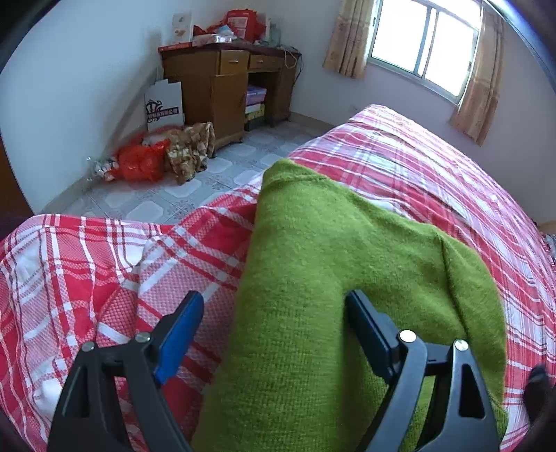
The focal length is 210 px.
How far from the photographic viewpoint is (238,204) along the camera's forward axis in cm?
20.4

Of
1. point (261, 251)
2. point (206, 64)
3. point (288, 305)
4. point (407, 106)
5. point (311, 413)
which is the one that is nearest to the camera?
point (311, 413)

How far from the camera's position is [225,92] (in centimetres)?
113.7

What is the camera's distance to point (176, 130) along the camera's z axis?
1176 millimetres

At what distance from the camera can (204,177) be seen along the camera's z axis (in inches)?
47.27

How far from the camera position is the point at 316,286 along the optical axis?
0.101 metres

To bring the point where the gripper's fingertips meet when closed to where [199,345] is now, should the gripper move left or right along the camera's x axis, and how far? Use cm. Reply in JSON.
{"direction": "left", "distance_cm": 4.2}

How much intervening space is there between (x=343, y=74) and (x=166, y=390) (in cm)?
216.2

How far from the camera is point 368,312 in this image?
0.284ft

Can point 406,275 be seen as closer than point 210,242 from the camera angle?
Yes

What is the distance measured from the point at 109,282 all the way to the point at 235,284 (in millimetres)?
100

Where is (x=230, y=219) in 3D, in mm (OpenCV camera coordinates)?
(-35, -14, 182)

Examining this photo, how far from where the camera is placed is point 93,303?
0.104m

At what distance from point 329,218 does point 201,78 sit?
1.437 metres

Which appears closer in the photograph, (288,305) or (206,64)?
(288,305)

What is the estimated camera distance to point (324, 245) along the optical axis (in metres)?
0.123

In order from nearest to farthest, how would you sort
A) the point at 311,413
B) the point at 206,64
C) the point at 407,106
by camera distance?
the point at 311,413, the point at 206,64, the point at 407,106

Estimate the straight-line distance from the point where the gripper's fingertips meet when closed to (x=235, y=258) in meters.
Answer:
0.040

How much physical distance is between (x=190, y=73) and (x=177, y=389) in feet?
5.208

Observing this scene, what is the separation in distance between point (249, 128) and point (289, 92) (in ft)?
2.086

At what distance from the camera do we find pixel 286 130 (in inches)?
72.56

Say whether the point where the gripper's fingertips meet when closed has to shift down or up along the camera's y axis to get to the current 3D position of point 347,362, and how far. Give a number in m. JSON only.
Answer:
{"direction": "down", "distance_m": 0.026}

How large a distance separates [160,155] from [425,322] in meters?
1.364

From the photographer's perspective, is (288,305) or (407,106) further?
(407,106)

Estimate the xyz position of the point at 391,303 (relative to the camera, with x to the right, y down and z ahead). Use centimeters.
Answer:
(7.3, 4.0, 11.0)

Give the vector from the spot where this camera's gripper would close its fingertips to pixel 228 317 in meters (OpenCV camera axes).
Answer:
(-0.026, 0.016, -0.007)

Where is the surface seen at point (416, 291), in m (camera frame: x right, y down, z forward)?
(0.098, 0.037, 0.115)
